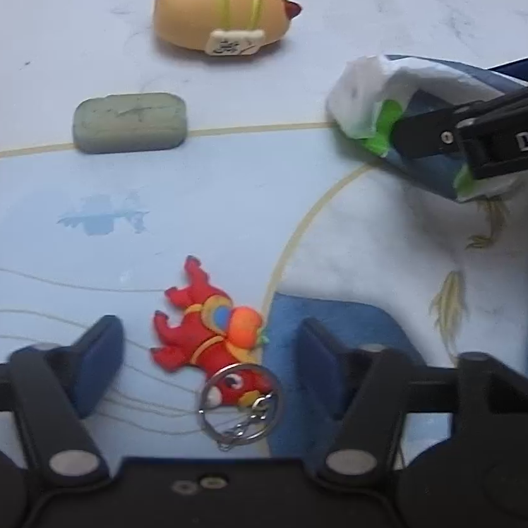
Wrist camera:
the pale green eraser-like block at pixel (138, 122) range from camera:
187 millimetres
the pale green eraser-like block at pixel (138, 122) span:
47 millimetres
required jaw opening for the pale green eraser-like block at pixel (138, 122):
24 millimetres
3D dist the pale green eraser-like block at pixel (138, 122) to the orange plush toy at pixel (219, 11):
66 millimetres
